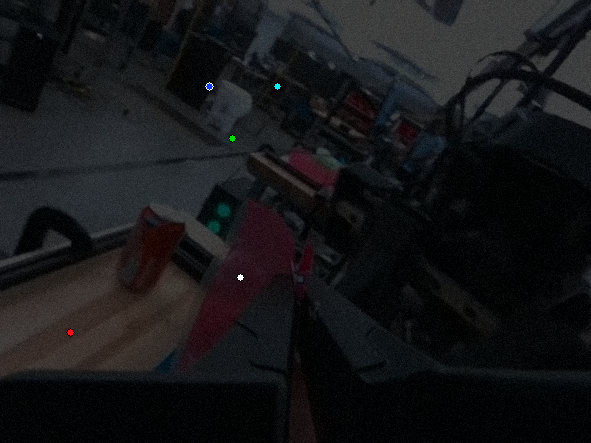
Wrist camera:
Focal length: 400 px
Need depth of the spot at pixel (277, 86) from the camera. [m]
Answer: about 5.21 m
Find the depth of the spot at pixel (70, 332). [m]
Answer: about 0.43 m
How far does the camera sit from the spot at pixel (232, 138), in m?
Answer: about 5.23 m
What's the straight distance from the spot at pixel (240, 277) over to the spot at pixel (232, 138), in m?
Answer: about 5.31 m
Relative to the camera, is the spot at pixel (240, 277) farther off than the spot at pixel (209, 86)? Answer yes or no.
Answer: no
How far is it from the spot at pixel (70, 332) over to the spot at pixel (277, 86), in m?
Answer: about 5.14 m
